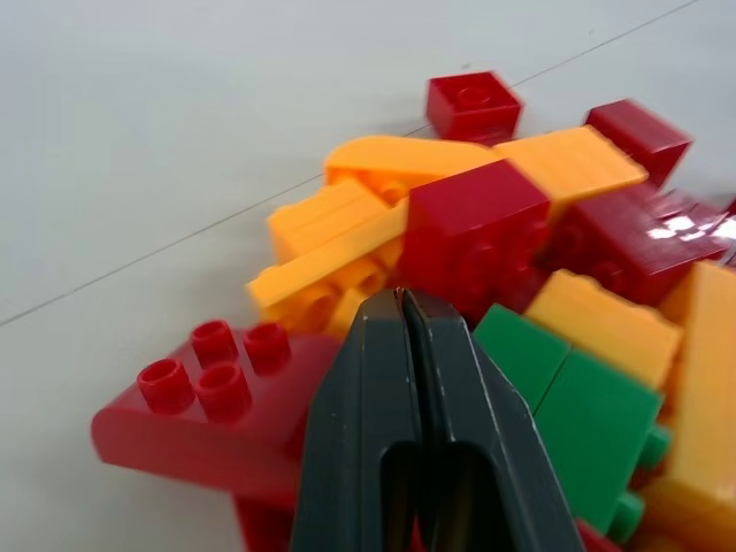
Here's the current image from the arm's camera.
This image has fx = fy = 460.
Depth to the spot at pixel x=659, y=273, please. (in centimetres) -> roughly 11.9 centimetres
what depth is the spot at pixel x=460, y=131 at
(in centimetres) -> roughly 19.4 centimetres
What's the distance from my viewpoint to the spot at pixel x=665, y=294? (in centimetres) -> roughly 12.5 centimetres
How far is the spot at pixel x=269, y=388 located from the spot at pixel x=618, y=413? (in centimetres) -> roughly 7.1 centimetres
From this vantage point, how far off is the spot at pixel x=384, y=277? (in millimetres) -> roughly 128 millimetres
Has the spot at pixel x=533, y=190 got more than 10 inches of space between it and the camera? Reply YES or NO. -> NO
